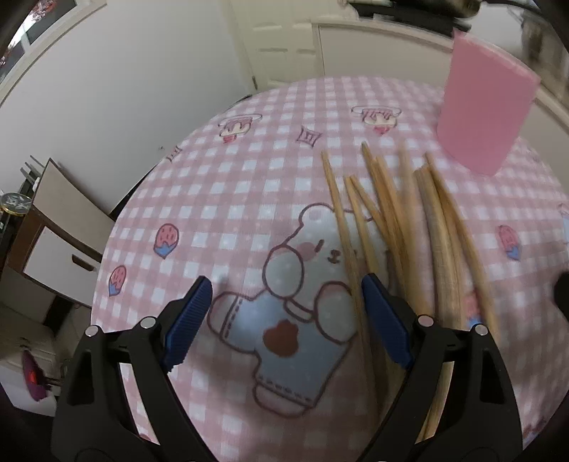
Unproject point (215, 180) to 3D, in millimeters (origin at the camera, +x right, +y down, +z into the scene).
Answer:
(-61, -34, 183)

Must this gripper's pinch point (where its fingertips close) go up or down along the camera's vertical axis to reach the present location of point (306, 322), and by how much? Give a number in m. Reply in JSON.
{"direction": "down", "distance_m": 0.021}

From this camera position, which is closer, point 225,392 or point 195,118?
point 225,392

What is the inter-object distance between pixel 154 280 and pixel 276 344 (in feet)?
0.33

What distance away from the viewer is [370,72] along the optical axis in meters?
0.38

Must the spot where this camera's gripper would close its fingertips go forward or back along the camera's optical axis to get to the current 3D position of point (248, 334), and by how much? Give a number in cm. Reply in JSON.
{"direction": "back", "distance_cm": 1.8}

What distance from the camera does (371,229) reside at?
0.13 meters

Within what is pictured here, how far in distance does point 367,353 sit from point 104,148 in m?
1.47

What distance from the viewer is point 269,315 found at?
117 millimetres

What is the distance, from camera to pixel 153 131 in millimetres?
1127

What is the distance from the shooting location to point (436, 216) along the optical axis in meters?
0.12

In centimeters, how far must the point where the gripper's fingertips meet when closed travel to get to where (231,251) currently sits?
4.1

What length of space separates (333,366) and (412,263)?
73 millimetres

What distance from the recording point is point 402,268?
112 mm

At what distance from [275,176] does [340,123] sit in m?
0.09

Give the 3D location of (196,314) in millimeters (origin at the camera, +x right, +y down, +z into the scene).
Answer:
(-42, 44, 90)

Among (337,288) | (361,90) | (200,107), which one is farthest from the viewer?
(200,107)

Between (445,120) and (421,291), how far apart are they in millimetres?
149

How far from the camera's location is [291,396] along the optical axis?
3.51 inches

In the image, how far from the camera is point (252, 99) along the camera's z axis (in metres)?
0.26

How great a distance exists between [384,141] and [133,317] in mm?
254

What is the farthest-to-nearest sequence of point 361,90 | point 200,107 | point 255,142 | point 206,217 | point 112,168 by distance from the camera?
1. point 200,107
2. point 112,168
3. point 361,90
4. point 255,142
5. point 206,217

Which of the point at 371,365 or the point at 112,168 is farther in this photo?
the point at 112,168

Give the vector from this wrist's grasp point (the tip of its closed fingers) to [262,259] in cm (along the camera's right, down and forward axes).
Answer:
(-1.4, -1.0, 0.5)

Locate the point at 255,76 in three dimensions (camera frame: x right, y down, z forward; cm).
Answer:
(-21.3, -101.0, 130.4)

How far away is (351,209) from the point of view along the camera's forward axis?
0.14 m

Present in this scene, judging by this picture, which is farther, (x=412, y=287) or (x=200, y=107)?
(x=200, y=107)
